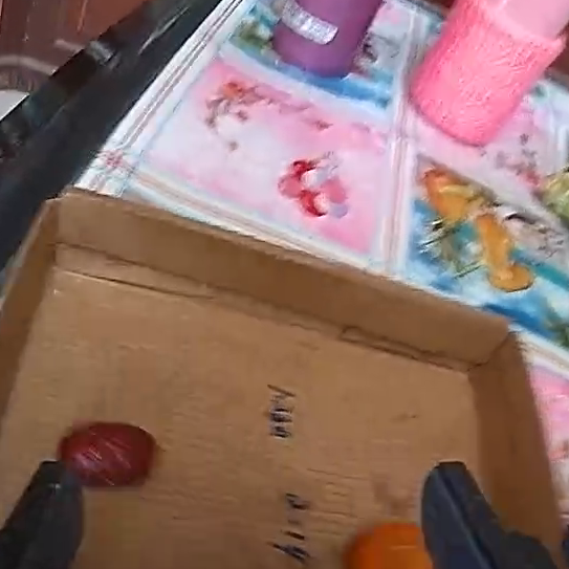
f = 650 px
Compared with the box at (300, 393), which side is the dark red date on in the image, left or right?
Answer:
left
Would a 0.01 metres gap between the fingers be too small for the dark red date?
Answer:
yes
